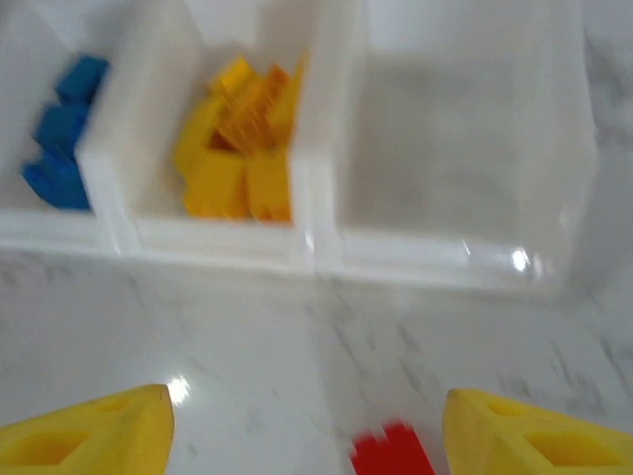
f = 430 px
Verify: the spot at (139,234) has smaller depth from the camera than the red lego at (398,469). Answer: no
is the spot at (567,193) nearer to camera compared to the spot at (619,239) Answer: yes
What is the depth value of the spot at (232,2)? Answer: Depth: 279mm.
